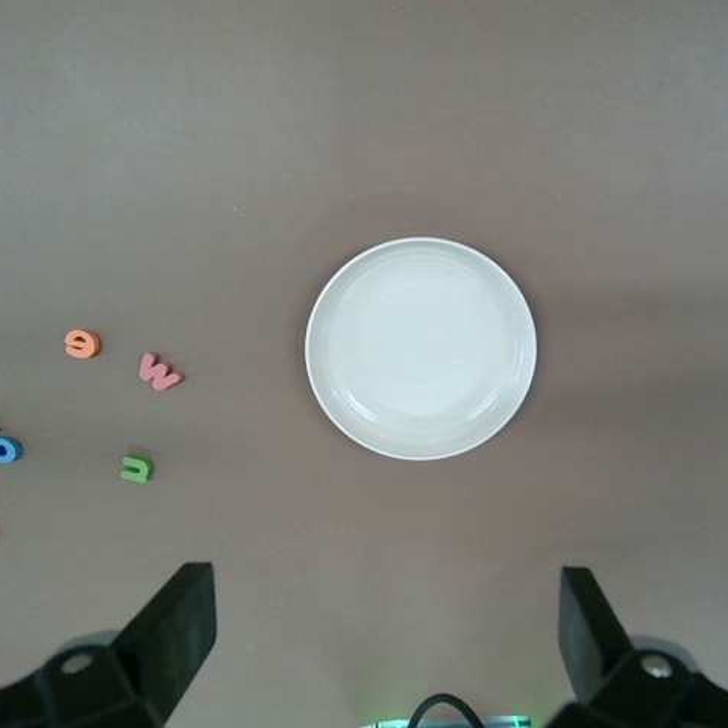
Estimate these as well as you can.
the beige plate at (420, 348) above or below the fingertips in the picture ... Above
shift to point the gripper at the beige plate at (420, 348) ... Right by 0.5 cm, then up by 3.4 cm
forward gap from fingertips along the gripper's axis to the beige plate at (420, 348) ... 36.6 cm
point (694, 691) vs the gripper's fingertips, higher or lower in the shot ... Lower
